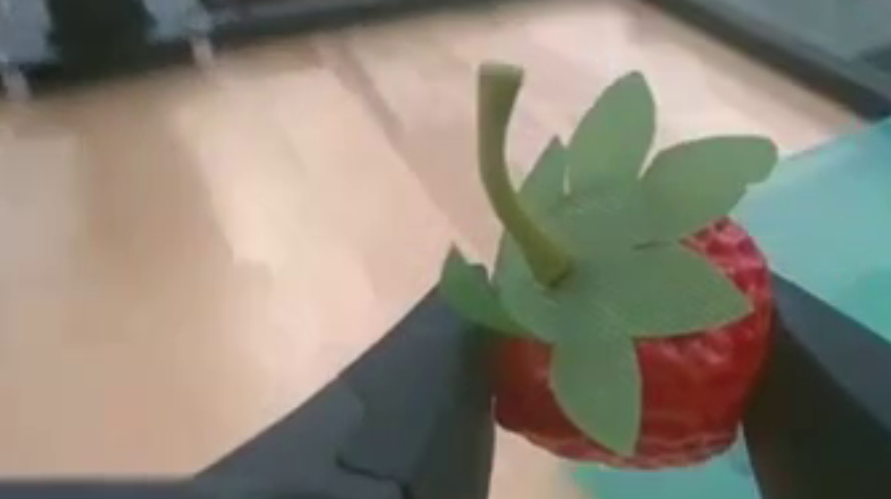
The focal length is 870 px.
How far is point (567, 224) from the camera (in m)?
0.097
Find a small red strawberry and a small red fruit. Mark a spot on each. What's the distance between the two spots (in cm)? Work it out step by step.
Small red strawberry: at (621, 301), depth ≈ 8.8 cm
Small red fruit: at (699, 366), depth ≈ 8.7 cm
Gap in the image plane ≈ 1.0 cm
Depth gap = 8.8 − 8.7 = 0.1 cm
Total distance = √(gap in the image plane² + depth gap²) = √(1.0² + 0.1²) = 1.0 cm
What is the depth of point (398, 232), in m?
0.392
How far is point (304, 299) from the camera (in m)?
0.351
